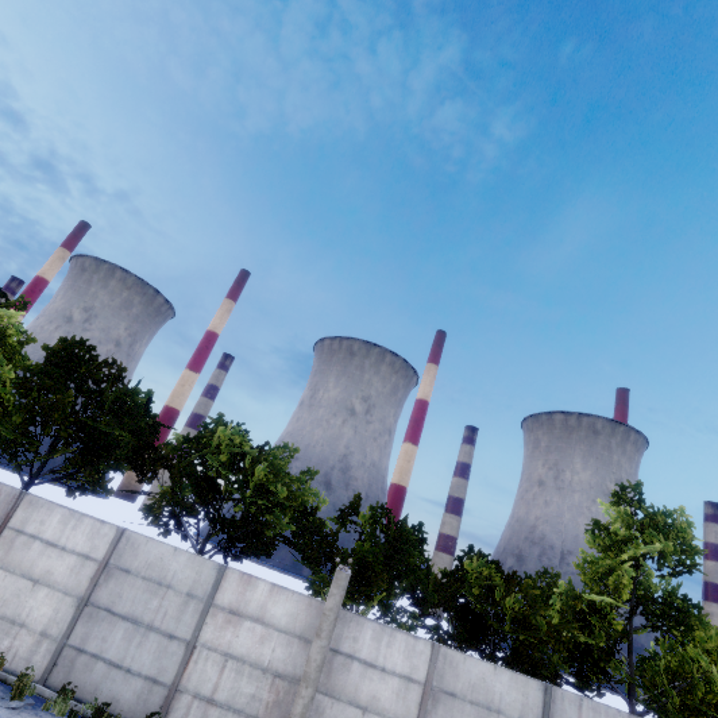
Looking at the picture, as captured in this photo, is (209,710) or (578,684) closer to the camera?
(209,710)

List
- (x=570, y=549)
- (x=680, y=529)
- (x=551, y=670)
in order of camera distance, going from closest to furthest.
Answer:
(x=551, y=670) → (x=680, y=529) → (x=570, y=549)

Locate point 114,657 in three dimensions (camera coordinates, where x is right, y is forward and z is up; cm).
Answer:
(-603, 1068, -740)

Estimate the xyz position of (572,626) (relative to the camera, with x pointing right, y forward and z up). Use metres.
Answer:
(6.82, 13.71, -8.57)

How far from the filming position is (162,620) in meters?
11.1

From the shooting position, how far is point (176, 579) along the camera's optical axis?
37.5 ft

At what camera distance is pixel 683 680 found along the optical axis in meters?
11.8

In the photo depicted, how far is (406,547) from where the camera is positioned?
15.4 meters

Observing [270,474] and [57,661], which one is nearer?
[57,661]

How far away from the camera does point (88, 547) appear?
11.6 meters

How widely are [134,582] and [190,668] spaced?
102 inches

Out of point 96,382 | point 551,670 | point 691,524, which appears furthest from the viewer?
point 96,382

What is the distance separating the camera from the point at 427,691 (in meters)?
10.6

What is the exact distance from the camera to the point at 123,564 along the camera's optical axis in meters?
11.5

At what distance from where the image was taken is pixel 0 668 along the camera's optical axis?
1022 cm

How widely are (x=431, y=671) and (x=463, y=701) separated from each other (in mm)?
987

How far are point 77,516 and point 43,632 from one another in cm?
273

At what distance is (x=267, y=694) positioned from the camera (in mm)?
10502

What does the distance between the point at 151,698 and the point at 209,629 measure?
6.00ft

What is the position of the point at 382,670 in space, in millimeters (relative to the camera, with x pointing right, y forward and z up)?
(596, 10772, -7791)

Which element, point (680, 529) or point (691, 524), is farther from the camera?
point (691, 524)

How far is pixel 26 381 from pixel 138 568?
765cm

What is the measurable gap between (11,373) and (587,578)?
23.6m
